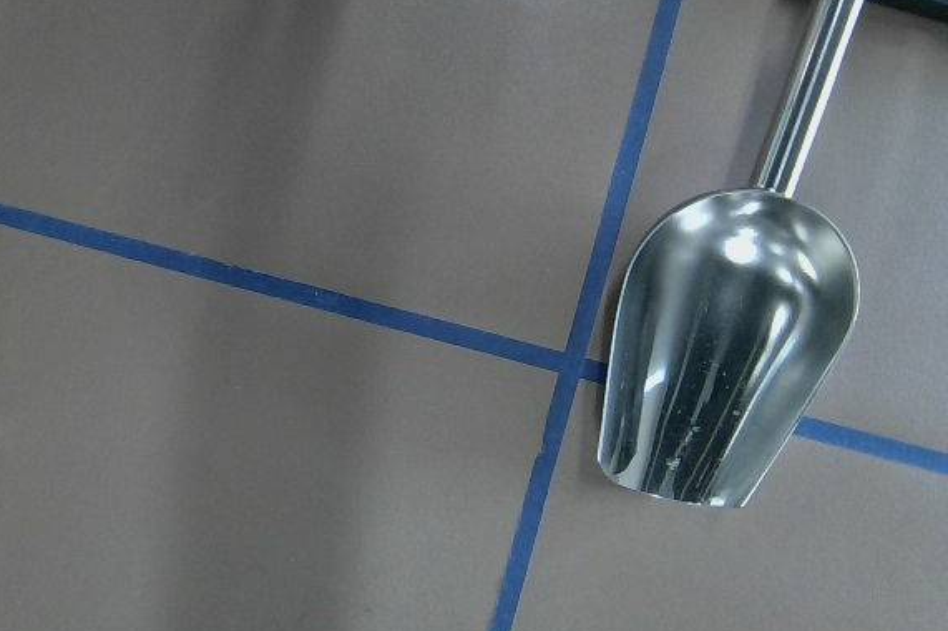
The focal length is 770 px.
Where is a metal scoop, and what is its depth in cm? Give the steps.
Pixel: (739, 299)
Opposite edges: (695, 200), (858, 290)
Size in pixels = √((858 - 695)² + (290 - 200)²) = 186 px
True size ≈ 7.8 cm
Distance from the camera = focal length · true size / size in pixels = 770 · 7.8 / 186 = 32.3 cm
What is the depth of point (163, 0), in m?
0.367
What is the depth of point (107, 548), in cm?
36.8
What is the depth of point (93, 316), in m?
0.368
